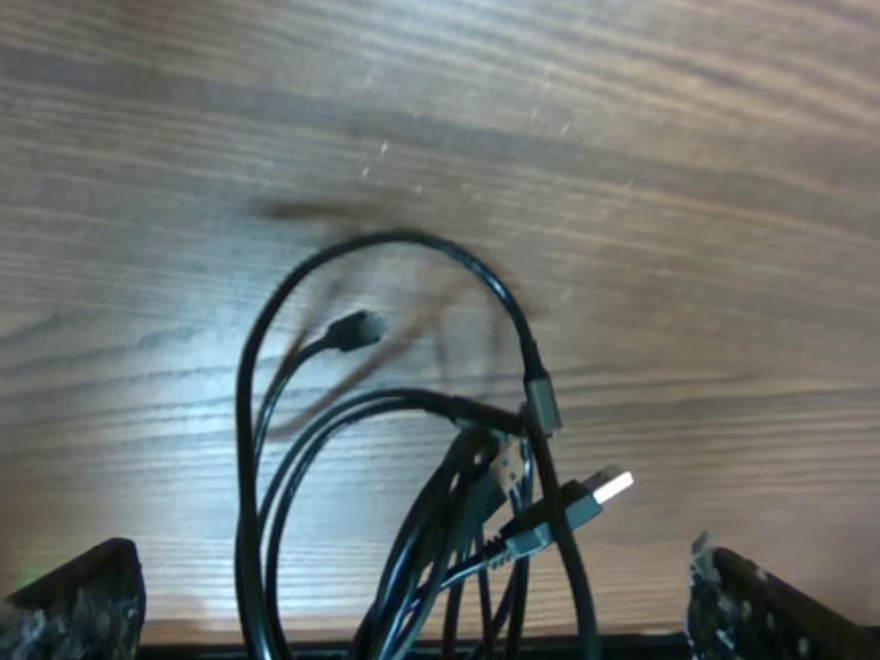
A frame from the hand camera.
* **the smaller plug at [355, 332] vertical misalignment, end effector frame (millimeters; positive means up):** -39
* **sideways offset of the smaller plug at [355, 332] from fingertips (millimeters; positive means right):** -27
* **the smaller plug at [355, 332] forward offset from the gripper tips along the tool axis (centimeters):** 16.8
